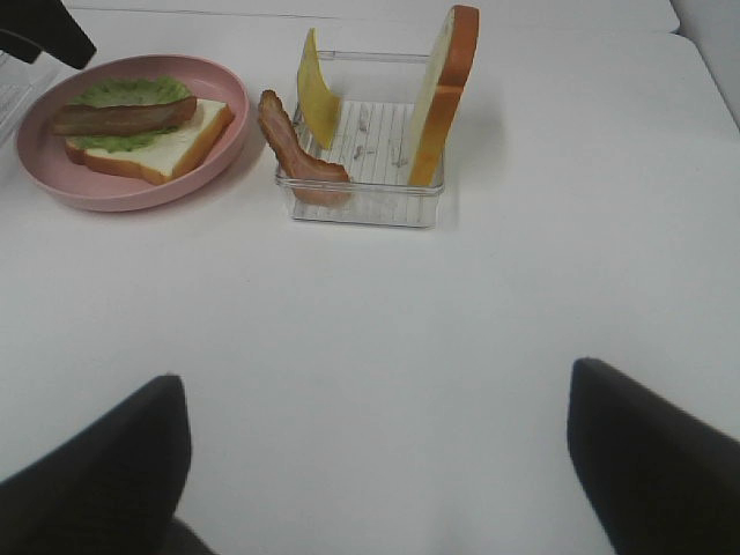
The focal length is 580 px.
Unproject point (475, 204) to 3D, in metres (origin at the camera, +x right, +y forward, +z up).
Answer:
(0.091, 0.498, 0.045)

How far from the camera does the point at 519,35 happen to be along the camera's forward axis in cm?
67.0

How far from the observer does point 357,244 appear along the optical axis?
47.0cm

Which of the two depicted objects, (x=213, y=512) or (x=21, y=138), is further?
(x=21, y=138)

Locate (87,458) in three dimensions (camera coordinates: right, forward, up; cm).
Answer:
(-4.1, 8.5, -2.9)

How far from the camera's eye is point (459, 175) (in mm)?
522

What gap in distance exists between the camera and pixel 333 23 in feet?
2.27

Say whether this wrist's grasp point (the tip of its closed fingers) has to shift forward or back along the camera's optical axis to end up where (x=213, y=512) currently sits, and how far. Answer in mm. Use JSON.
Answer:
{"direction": "forward", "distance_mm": 218}

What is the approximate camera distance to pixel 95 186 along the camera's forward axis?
51.0cm

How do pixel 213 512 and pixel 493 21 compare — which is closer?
pixel 213 512

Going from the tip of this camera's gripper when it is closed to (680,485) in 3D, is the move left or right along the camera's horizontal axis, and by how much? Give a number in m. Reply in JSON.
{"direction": "right", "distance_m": 0.044}

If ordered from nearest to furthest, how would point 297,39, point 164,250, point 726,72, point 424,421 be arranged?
point 424,421
point 164,250
point 726,72
point 297,39

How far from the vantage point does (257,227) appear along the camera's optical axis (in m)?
0.48

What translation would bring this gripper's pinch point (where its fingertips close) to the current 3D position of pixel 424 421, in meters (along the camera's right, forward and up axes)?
(0.035, 0.251, -0.075)

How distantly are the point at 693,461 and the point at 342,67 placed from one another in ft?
1.77

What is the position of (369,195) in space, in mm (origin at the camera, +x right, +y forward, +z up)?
(0, 454, 48)

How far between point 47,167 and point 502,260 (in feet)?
1.33

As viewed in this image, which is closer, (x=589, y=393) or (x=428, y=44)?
(x=589, y=393)

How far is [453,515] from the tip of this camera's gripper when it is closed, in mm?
249

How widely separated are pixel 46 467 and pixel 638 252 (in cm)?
45.9

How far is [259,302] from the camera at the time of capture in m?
0.43

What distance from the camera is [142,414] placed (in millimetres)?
98

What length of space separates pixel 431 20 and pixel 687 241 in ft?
1.29

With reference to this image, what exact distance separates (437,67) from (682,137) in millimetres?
268

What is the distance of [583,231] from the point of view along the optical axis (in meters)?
0.47

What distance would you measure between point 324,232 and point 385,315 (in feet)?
0.32

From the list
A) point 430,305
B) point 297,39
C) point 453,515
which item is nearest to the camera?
point 453,515
